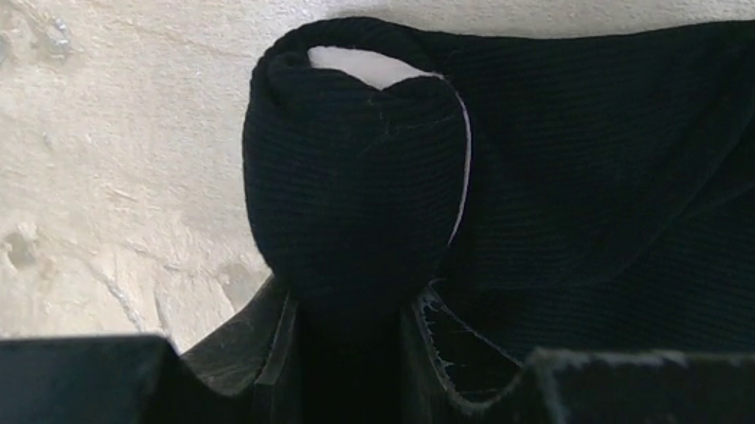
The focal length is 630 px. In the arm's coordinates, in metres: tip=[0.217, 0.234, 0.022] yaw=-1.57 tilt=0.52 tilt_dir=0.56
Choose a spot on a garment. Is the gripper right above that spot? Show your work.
Garment: at (685, 212)
Going straight down, the gripper lands at: (373, 239)
Offset right in the picture ≈ 0.070 m
Offset up in the picture ≈ 0.021 m
Picture right, in the arm's axes = (cos(yaw), sin(yaw)) = (cos(-1.57), sin(-1.57)) = (0.001, -1.000)
Picture up, in the arm's axes = (-sin(yaw), cos(yaw)) = (1.000, 0.001)
Move = offset right × picture right + offset up × picture up = 0.070 × (0.001, -1.000) + 0.021 × (1.000, 0.001) = (0.021, -0.070) m
Goal = tip + move = (0.217, 0.234) + (0.021, -0.070) = (0.238, 0.164) m
Distance to move = √(0.021² + (-0.070)²) = 0.073 m
Lined up (within 0.02 m)? 0.073 ≥ 0.02, so no
